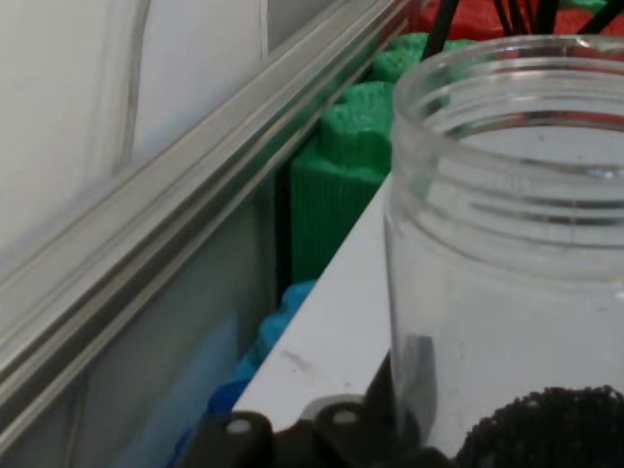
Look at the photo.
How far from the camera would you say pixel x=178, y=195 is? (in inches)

23.8

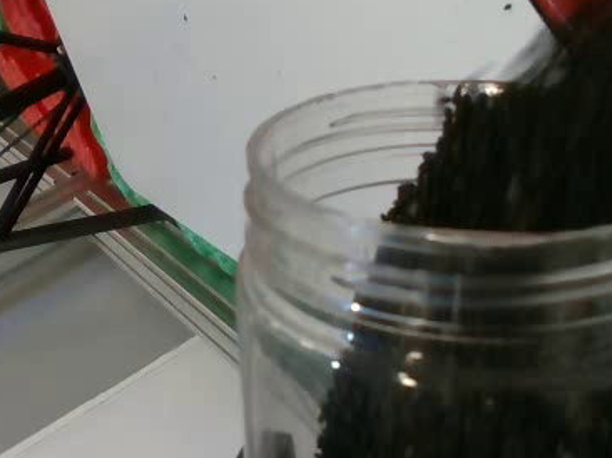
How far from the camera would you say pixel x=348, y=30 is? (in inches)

17.5

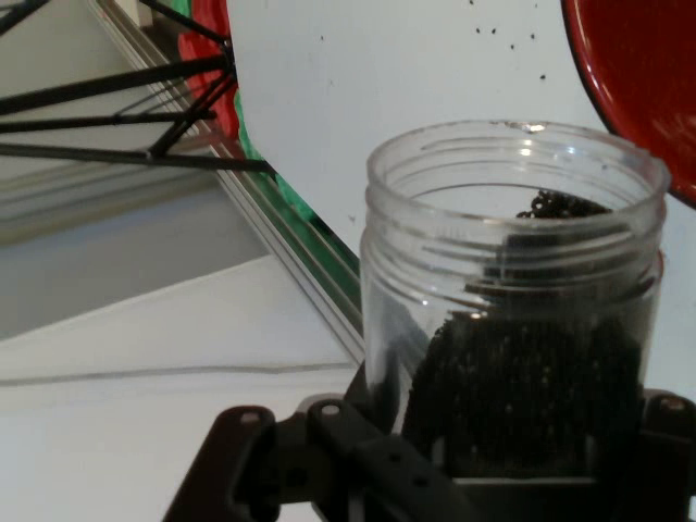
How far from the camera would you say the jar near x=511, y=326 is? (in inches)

4.6

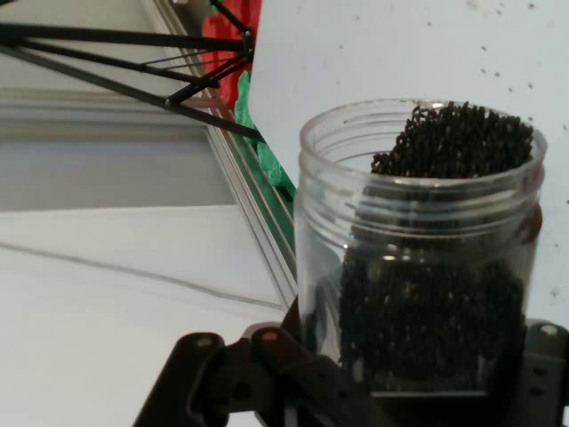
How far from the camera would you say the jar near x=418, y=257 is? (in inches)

4.7

